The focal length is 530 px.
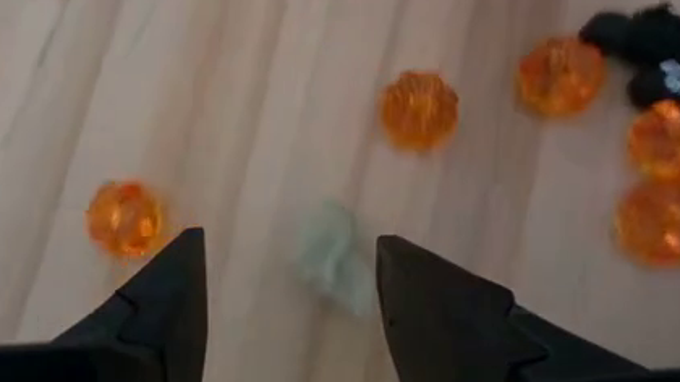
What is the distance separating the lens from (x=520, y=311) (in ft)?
0.26

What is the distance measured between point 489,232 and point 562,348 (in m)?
0.09

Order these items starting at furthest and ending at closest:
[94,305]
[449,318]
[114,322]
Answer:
[94,305]
[449,318]
[114,322]

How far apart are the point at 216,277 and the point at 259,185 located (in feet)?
0.10

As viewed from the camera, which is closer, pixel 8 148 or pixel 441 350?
pixel 441 350

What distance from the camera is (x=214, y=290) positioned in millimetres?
156

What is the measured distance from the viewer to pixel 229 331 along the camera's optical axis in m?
0.15

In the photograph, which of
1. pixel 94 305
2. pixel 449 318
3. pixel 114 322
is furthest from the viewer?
pixel 94 305

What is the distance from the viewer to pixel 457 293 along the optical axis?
3.31 inches

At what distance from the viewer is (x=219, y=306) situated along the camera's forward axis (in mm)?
155

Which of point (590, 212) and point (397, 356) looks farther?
point (590, 212)

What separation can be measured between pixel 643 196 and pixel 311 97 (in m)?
0.10

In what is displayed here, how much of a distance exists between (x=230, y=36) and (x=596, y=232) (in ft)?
0.42

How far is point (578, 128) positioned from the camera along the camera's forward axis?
16.7 centimetres

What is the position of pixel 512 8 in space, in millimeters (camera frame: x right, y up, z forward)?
(55, 59, 174)

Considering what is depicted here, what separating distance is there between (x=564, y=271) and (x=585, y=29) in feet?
0.24

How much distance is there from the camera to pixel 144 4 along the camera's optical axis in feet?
0.56

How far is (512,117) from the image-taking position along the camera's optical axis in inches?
6.60

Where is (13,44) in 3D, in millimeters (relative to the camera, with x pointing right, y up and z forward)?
(-114, 51, 169)

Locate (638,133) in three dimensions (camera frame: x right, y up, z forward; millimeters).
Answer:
(86, 17, 162)

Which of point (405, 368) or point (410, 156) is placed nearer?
point (405, 368)

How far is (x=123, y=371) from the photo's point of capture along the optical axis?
45mm

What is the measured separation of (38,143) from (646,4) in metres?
0.20
